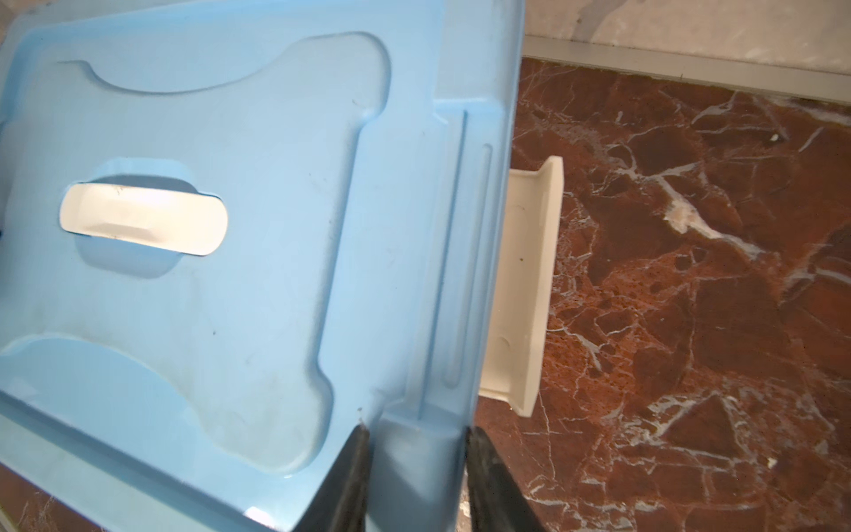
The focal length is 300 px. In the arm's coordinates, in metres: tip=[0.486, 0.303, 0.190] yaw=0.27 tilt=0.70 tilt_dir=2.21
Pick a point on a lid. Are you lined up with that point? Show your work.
Lid: at (231, 299)
Going straight down, the gripper lands at: (411, 439)
Gap right in the image ~ -0.079 m
Gap up in the image ~ 0.043 m
Image right, in the arm's axes = (cos(yaw), sin(yaw)) = (cos(0.27), sin(0.27)) = (0.964, 0.267)
Image up, in the arm's axes = (-sin(yaw), cos(yaw)) = (-0.267, 0.964)
Move = gap right * image right + gap up * image up = -0.079 * (0.964, 0.267) + 0.043 * (-0.267, 0.964) = (-0.088, 0.020) m
Goal = tip + move = (0.486, 0.303) + (-0.088, 0.020) = (0.398, 0.323) m
Distance to move = sqrt((-0.088)**2 + 0.020**2) = 0.090 m
Lined up (within 0.02 m)? 0.090 >= 0.02, so no
